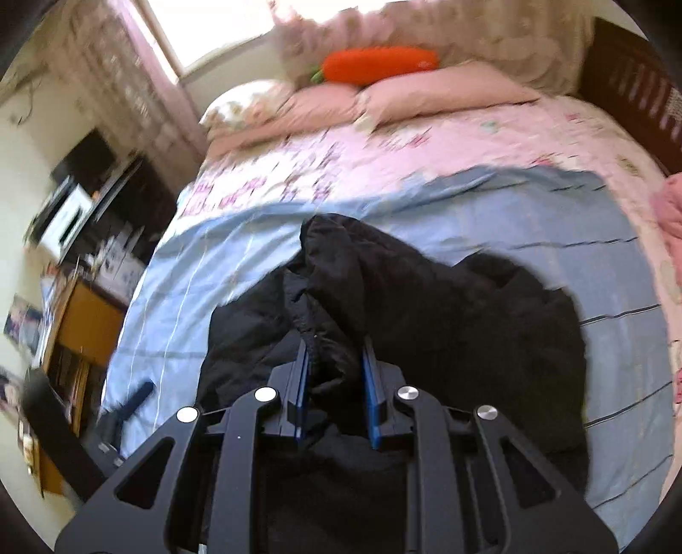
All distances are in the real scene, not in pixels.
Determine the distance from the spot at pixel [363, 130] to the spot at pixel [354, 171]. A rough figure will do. 0.24 m
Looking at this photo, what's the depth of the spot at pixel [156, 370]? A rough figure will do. 0.46 m
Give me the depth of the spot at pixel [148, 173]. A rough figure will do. 1.30 m
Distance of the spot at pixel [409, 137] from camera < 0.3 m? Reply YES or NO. NO
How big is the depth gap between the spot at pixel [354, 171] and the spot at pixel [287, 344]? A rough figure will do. 0.31 m
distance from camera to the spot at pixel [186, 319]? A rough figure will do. 0.50 m
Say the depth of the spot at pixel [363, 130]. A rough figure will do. 0.74 m
